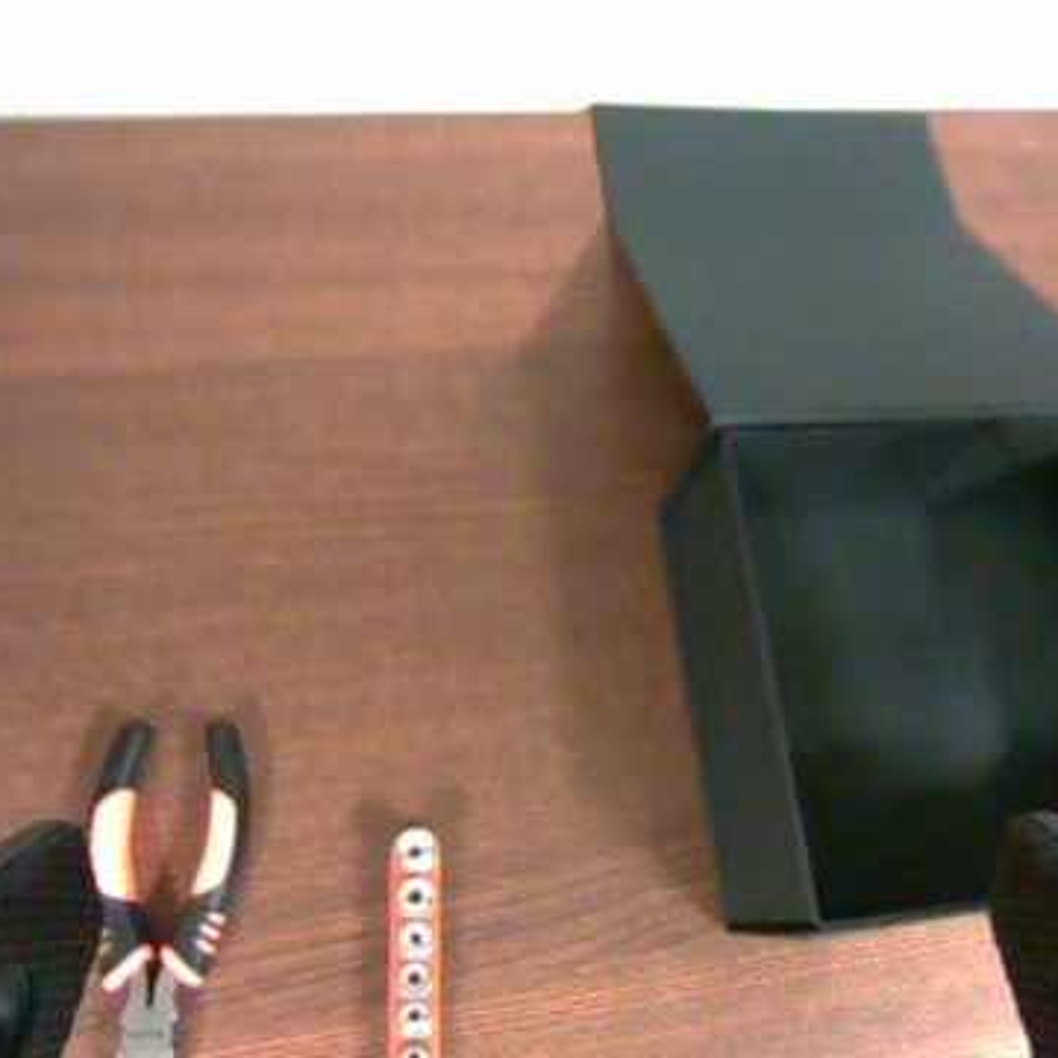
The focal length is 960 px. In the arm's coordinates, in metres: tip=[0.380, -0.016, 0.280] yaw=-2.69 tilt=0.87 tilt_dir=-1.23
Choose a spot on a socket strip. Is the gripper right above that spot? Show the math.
Socket strip: pixel (415, 909)
Spot straight below the gripper: (444, 921)
Error right in the picture ~ -0.011 m
Error up in the picture ~ 0.003 m
Picture right, in the arm's axes = (cos(yaw), sin(yaw)) = (cos(-2.69), sin(-2.69)) = (-0.900, -0.436)
Picture up, in the arm's axes = (-sin(yaw), cos(yaw)) = (0.436, -0.900)
Move = error right * picture right + error up * picture up = -0.011 * (-0.900, -0.436) + 0.003 * (0.436, -0.900) = (0.011, 0.002) m
Target = tip + move = (0.380, -0.016) + (0.011, 0.002) = (0.391, -0.014) m
Length of the move = sqrt(0.011**2 + 0.002**2) = 0.011 m
Lined up (within 0.02 m)? 0.011 < 0.02, so yes
